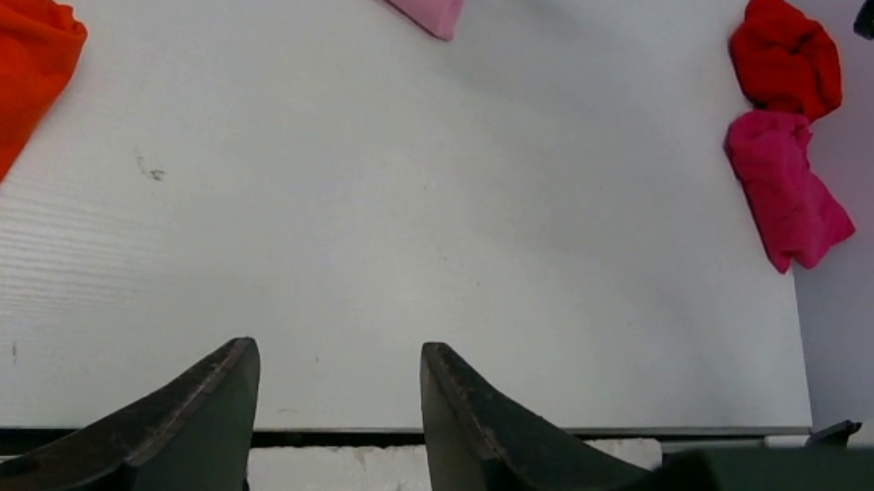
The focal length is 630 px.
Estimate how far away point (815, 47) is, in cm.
76.0
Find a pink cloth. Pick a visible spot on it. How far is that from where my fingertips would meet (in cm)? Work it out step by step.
Where the fingertips would meet: pixel (340, 350), depth ≈ 14.9 cm
Pink cloth: pixel (801, 220), depth ≈ 73.0 cm
Ahead = object depth − fingertip depth = 73.0 − 14.9 = 58.1 cm
Right of the fingertips ≈ 52.4 cm
Down from the fingertips ≈ -8.7 cm
Total distance = √(ahead² + right² + down²) = √(58.1² + 52.4² + (-8.7)²) = 78.7 cm
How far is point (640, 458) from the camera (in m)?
0.546
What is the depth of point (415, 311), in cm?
43.4
